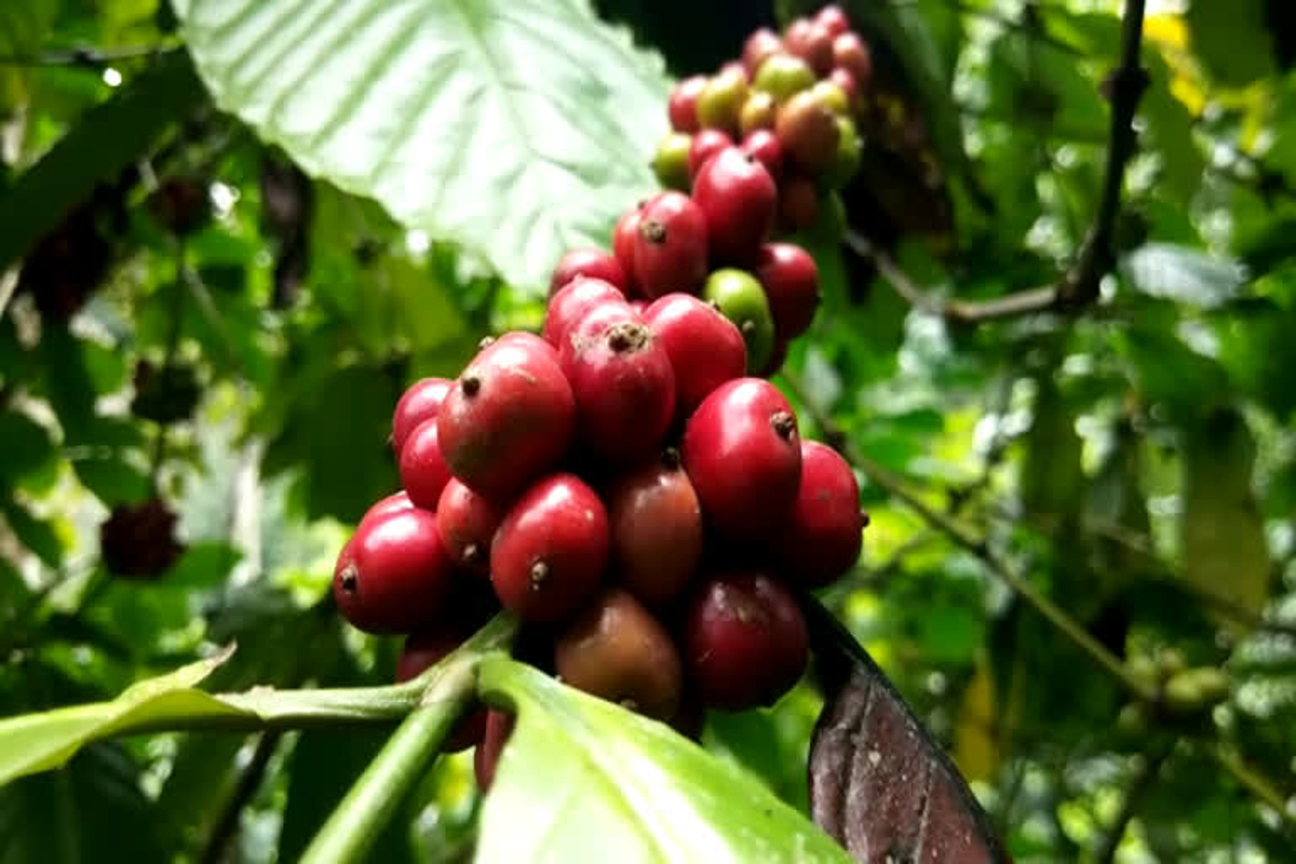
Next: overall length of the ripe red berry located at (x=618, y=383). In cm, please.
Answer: 1.4 cm.
